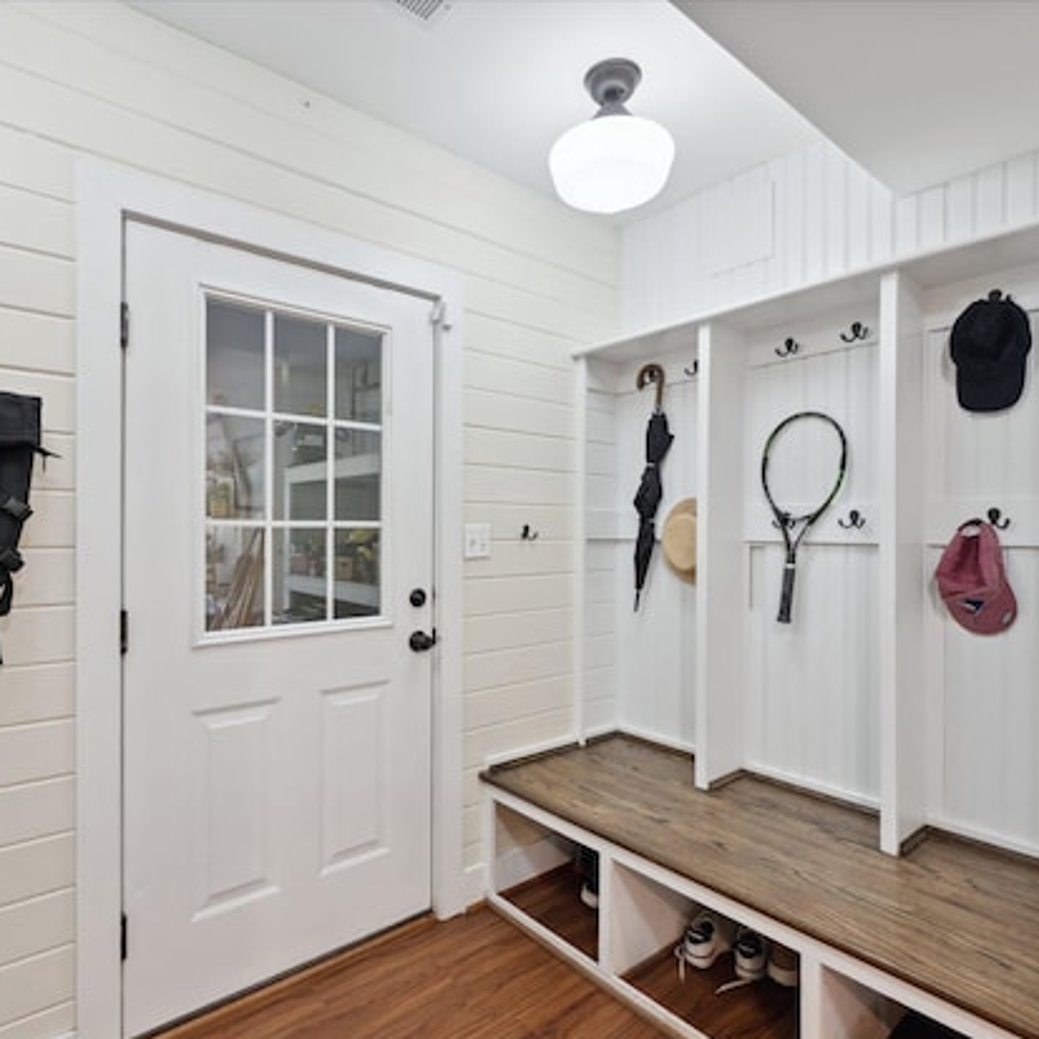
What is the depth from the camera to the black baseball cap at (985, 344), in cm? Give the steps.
Edges: (991, 290), (991, 414)
Physical span across the view ~ 33.9 cm
Apparent span = 414 - 290 = 124 px
Focal length ~ 670 px
Depth = focal length * physical span / apparent span = 670 * 33.9 / 124 = 183.2 cm
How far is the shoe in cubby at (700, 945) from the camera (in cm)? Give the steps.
Edges: (700, 911), (700, 971)
Physical span across the view ~ 18.3 cm
Apparent span = 971 - 911 = 60 px
Depth = focal length * physical span / apparent span = 670 * 18.3 / 60 = 204.3 cm
